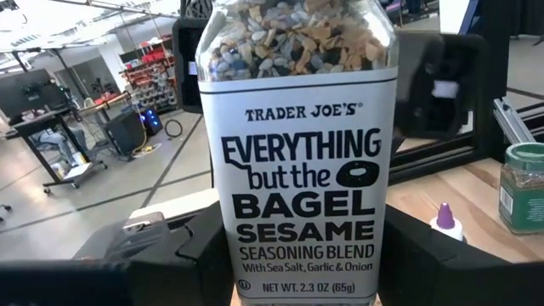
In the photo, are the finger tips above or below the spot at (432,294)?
Above.

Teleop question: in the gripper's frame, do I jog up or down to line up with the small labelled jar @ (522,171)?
Down.

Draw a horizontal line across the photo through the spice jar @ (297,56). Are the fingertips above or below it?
Below.

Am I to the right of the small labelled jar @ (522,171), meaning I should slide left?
No.

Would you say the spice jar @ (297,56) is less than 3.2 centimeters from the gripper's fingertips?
No.

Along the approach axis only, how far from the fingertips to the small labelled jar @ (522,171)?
192 millimeters.

